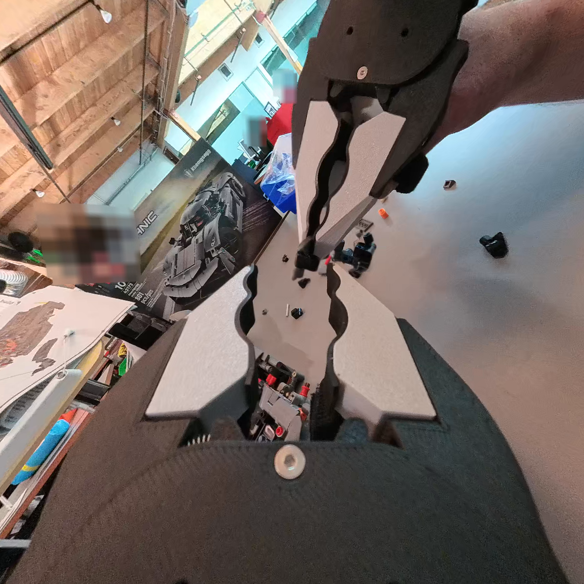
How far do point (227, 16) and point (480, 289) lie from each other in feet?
24.173

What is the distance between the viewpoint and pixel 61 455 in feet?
4.484

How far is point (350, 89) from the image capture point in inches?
5.74

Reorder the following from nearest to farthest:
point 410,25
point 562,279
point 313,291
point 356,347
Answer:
1. point 356,347
2. point 410,25
3. point 562,279
4. point 313,291

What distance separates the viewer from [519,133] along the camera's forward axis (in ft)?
0.780

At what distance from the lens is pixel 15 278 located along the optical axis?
4508mm

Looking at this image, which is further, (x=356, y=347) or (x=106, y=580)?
(x=356, y=347)

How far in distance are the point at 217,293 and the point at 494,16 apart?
0.215 metres

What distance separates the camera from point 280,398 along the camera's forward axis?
0.626 feet

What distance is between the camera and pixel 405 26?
0.387ft

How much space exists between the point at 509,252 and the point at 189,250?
543 millimetres

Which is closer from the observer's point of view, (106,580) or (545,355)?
(106,580)

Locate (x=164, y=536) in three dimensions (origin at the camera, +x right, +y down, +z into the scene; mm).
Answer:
(-21, 40, 40)

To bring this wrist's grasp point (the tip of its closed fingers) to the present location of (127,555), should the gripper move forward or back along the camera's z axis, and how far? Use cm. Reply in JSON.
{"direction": "back", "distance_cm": 11.3}

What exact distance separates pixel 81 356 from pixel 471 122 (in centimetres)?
52.3

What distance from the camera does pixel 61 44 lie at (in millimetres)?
3199

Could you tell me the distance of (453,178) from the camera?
0.267 meters

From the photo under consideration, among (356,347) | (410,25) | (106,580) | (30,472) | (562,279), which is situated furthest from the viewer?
(30,472)

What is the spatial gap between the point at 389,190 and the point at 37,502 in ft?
8.686

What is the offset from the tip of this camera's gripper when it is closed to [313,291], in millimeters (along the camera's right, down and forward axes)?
(29, 14, 188)

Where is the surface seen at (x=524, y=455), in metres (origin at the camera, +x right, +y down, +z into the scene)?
(0.112, 0.078, 0.117)

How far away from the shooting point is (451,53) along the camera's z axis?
114 mm

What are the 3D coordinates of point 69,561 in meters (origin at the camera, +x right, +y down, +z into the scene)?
(-0.035, 0.042, 0.038)

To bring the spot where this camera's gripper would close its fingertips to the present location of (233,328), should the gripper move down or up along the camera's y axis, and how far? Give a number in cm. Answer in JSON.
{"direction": "down", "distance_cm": 2.9}

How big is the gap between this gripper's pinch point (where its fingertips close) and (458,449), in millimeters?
115

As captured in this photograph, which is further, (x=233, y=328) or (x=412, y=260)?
(x=412, y=260)

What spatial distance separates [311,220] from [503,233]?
0.497ft
